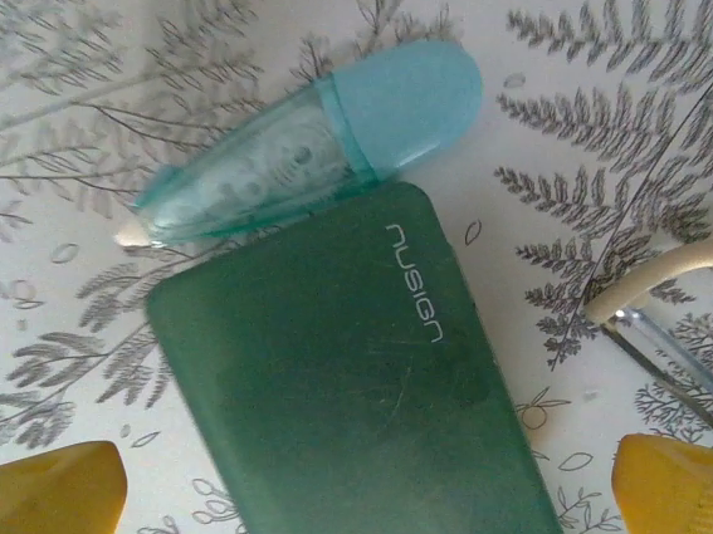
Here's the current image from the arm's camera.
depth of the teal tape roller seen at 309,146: 4.5 inches.
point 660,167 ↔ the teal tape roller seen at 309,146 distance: 3.5 inches.
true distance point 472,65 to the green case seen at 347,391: 3.1 inches.
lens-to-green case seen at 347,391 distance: 4.2 inches.
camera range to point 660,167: 4.9 inches.
